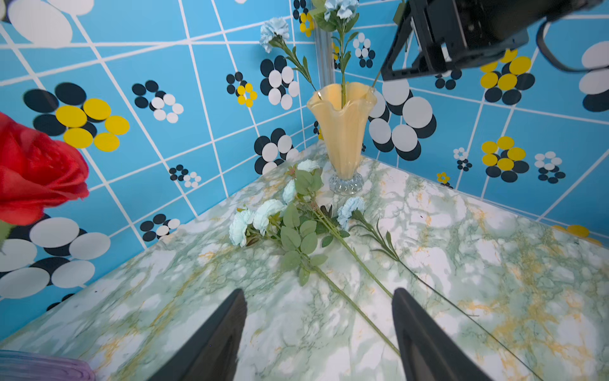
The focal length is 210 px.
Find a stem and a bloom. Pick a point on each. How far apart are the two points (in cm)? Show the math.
Stem: pixel (318, 270), depth ≈ 38.4 cm
Bloom: pixel (356, 203), depth ≈ 45.1 cm
Gap across the image ≈ 13.5 cm
Depth gap = 45.1 - 38.4 = 6.7 cm
Total distance = sqrt(gap across the image^2 + depth gap^2) = sqrt(13.5^2 + 6.7^2) = 15.1 cm
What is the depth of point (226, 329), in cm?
6.9
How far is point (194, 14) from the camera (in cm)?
41.9
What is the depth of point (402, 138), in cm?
61.7
